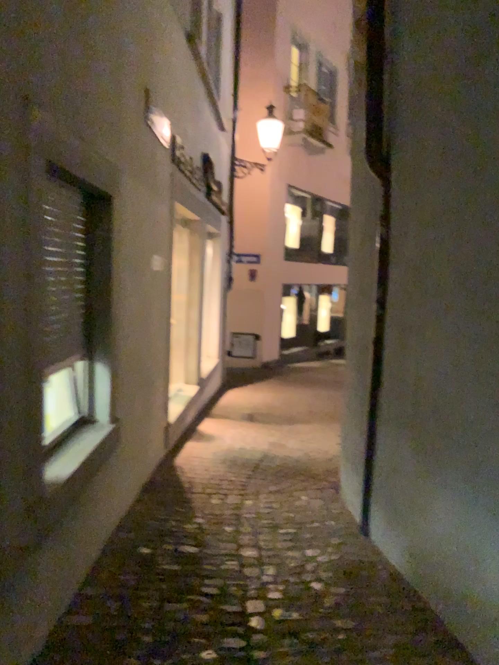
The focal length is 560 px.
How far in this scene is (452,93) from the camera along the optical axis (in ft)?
6.86

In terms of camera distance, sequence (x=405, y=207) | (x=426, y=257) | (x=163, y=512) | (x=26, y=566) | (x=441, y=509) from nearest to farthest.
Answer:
(x=26, y=566) < (x=441, y=509) < (x=426, y=257) < (x=405, y=207) < (x=163, y=512)

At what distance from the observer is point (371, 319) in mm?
3061

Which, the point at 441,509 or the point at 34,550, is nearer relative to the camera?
the point at 34,550

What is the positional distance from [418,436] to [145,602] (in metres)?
1.38

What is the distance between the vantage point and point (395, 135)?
8.84ft

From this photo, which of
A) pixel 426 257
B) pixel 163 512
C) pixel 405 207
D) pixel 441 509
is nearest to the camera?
pixel 441 509

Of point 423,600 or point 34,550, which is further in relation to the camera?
point 423,600

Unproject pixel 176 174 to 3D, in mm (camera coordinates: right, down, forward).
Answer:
(-639, -1346, 4941)

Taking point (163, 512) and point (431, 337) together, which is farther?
point (163, 512)

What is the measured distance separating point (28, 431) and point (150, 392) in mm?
2391

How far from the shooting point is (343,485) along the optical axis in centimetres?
327

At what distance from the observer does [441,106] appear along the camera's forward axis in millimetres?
2174

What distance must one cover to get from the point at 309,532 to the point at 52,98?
255 centimetres

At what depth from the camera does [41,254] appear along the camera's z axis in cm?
219

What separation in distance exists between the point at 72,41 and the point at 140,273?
1695 millimetres

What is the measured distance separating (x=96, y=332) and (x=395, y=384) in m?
1.54

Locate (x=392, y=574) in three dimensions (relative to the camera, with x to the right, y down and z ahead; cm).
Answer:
(68, 118, 264)

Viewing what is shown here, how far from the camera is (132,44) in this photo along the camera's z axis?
326 centimetres

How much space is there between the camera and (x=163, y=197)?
4.49 meters

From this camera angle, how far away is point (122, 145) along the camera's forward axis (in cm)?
306

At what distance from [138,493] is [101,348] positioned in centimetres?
126

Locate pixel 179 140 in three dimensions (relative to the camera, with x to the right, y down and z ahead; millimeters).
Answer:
(-612, -1638, 4914)
